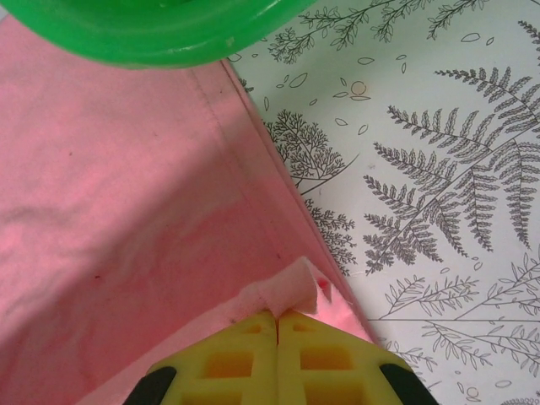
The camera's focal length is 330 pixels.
Operator: Taking the surface at (x=343, y=55) as the closer one, how much farther is the surface at (x=137, y=376)?
Robot: roughly 4.1 centimeters
Operator: From where the camera is, is the surface at (x=409, y=376) the more distant one compared to the surface at (x=388, y=107)?
Robot: no
Operator: Please tell me the depth of the surface at (x=499, y=99) as seen from the camera.
Robot: roughly 16.4 centimeters
Operator: Estimate the camera's range to the surface at (x=410, y=50).
Robot: roughly 16.8 centimeters
Operator: How long would a straight line from the surface at (x=410, y=50) to the surface at (x=137, y=376) be?
Robot: roughly 25.4 centimeters
Operator: depth of the surface at (x=418, y=94)
Robot: roughly 16.9 centimeters
Operator: How far would I have to move to get from the surface at (x=343, y=55) to the surface at (x=418, y=94) in a straight line?
Robot: roughly 4.4 centimeters
